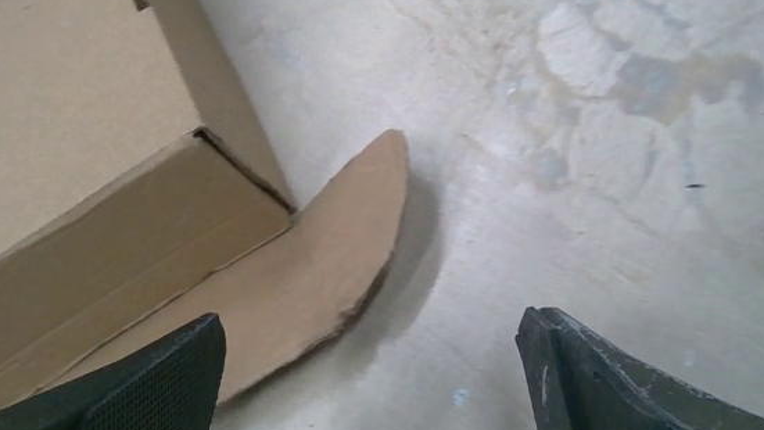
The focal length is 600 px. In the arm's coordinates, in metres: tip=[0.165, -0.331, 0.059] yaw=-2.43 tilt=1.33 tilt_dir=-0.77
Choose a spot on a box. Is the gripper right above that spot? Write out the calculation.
Box: at (60, 201)
Where the gripper would land: (432, 362)
Offset right in the picture ≈ -0.093 m
Offset up in the picture ≈ 0.037 m
Picture right, in the arm's axes = (cos(yaw), sin(yaw)) = (cos(-2.43), sin(-2.43)) = (-0.757, -0.653)
Picture up, in the arm's axes = (-sin(yaw), cos(yaw)) = (0.653, -0.757)
Move = offset right × picture right + offset up × picture up = -0.093 × (-0.757, -0.653) + 0.037 × (0.653, -0.757) = (0.095, 0.033) m
Goal = tip + move = (0.165, -0.331) + (0.095, 0.033) = (0.260, -0.298) m
Distance to move = √(0.095² + 0.033²) = 0.101 m
Lined up (within 0.02 m)? 0.101 ≥ 0.02, so no
